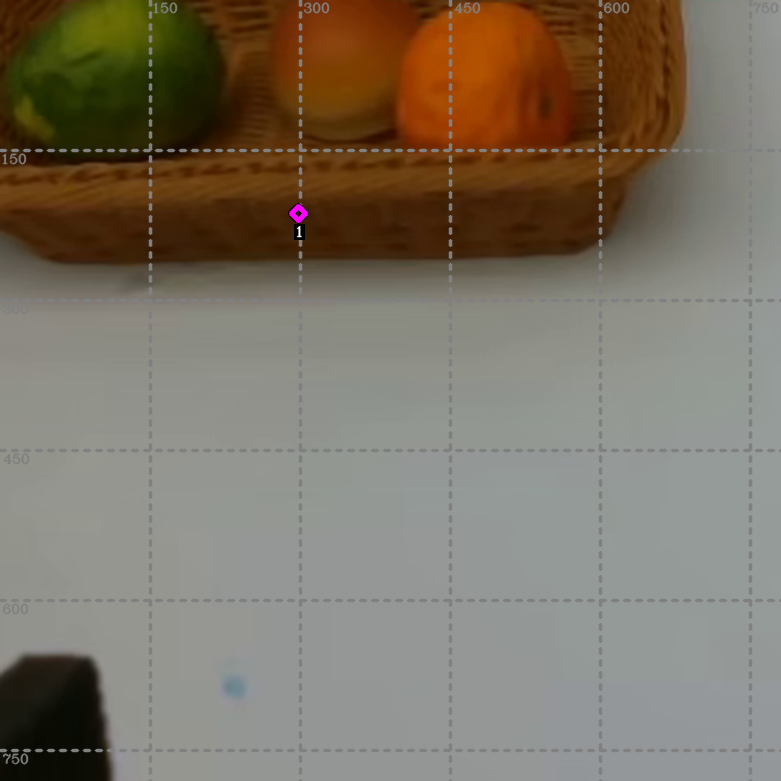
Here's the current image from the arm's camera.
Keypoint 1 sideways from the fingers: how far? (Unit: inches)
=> left: 3.9
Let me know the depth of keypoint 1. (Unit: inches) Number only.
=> 21.4
